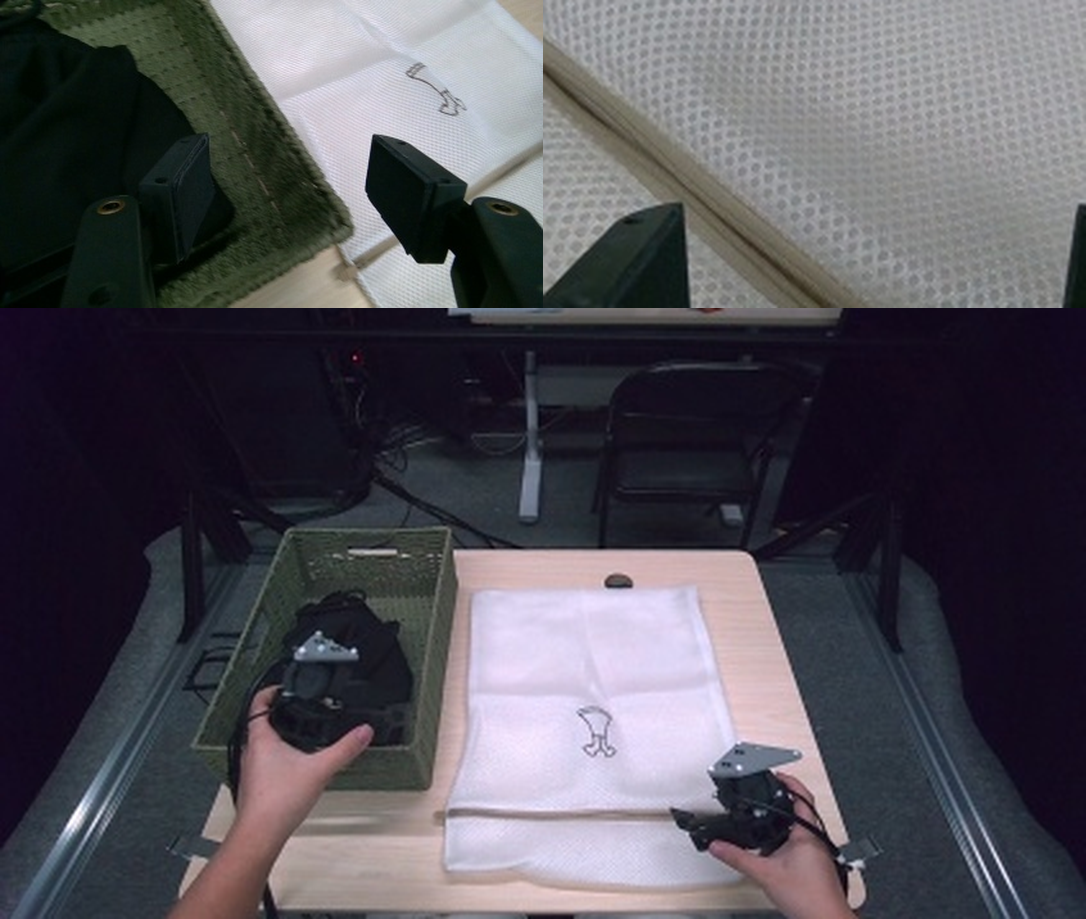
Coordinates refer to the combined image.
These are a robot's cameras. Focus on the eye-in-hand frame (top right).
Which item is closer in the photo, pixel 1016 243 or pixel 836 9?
pixel 1016 243

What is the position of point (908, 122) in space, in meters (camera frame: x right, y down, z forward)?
(0.028, -0.009, 0.170)

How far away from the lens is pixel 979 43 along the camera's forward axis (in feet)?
0.601

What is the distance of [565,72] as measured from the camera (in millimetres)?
175

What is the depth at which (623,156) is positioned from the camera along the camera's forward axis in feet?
0.539

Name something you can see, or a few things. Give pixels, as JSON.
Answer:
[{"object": "tan zipper band", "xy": [797, 283]}]

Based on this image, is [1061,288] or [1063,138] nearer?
[1061,288]

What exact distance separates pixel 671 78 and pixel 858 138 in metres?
0.058

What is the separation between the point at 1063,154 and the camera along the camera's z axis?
0.540 ft

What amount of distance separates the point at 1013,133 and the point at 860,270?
6.3cm

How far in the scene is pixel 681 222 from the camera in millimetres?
94

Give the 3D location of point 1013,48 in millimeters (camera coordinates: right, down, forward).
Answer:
(63, -33, 182)

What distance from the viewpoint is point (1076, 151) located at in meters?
0.165

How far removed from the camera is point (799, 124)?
0.169 metres

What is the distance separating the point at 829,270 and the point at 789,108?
5.1 centimetres

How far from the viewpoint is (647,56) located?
0.173 metres

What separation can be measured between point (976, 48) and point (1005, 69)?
11 mm
